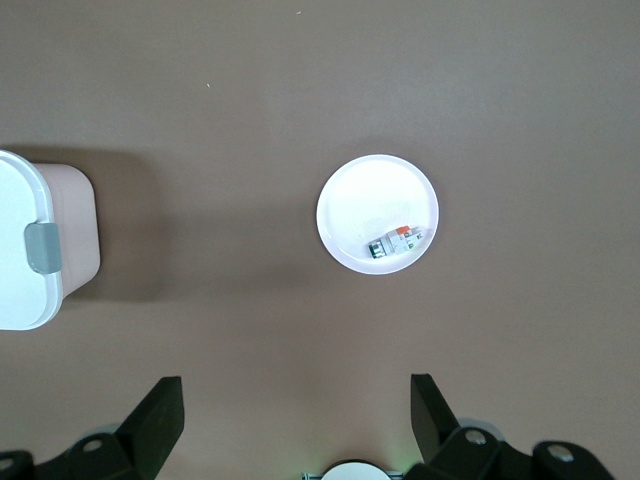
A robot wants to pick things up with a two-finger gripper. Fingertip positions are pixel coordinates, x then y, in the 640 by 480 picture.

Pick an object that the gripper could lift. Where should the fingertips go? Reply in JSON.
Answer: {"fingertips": [[319, 246], [341, 234]]}

